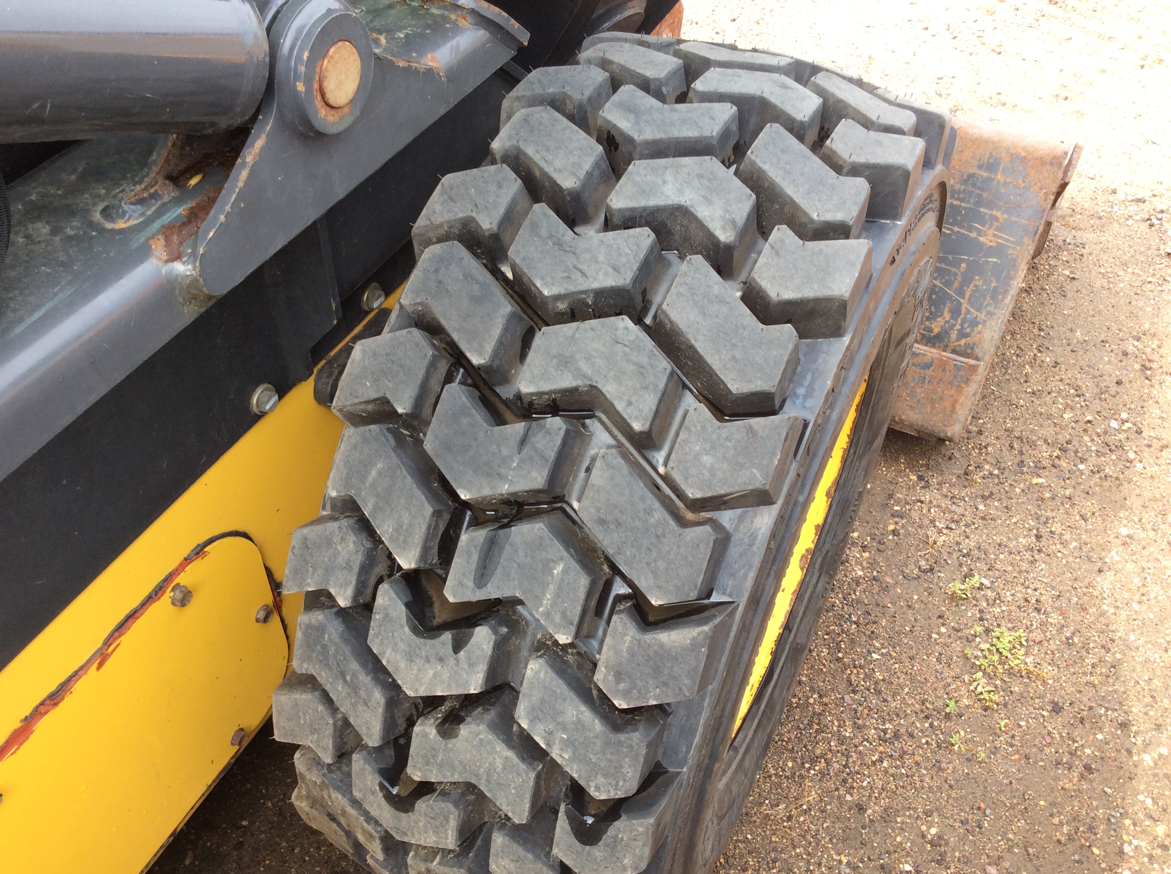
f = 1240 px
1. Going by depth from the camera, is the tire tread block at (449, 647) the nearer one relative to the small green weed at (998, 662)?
yes
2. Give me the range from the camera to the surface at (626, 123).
The distance between the lens and the surface at (626, 123) is 84.9 cm.
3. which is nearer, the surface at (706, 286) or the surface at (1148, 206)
Of the surface at (1148, 206) and the surface at (706, 286), the one nearer the lens is the surface at (706, 286).
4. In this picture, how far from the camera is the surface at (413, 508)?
The depth at the surface at (413, 508) is 77.8 cm.
